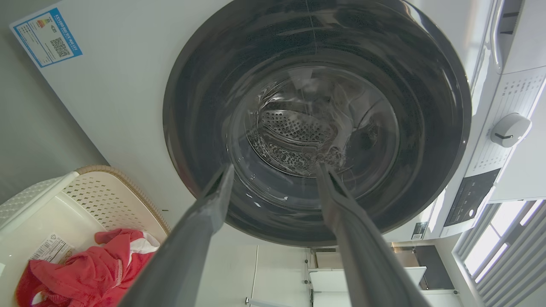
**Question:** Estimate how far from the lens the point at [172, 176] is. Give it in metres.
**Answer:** 0.438 m

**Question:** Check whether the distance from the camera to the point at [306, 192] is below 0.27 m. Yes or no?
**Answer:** No

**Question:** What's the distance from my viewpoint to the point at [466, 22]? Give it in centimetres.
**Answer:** 24.9 cm

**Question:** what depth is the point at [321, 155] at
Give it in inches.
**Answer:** 16.0 in

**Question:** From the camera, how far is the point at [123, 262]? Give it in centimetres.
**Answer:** 40.3 cm

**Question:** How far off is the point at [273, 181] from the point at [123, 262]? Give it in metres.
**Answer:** 0.346 m

